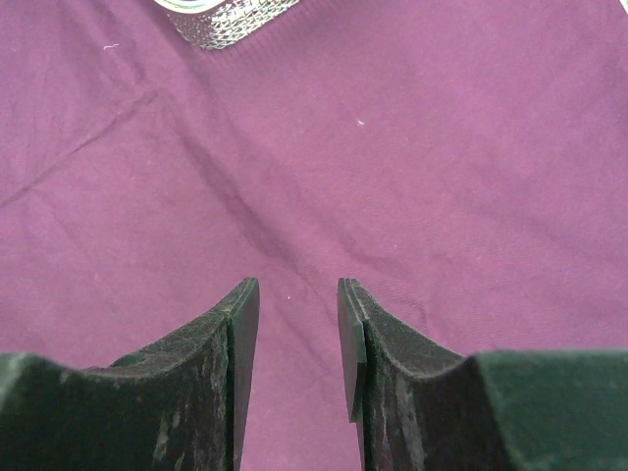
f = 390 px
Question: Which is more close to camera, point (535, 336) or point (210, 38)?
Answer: Point (210, 38).

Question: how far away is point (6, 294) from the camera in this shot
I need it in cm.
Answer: 25.9 cm.

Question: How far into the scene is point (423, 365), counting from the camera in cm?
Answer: 6.9 cm.

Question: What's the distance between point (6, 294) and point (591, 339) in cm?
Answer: 41.6 cm.

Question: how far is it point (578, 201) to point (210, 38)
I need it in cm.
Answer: 27.7 cm.

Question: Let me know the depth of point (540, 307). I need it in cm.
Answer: 27.9 cm.

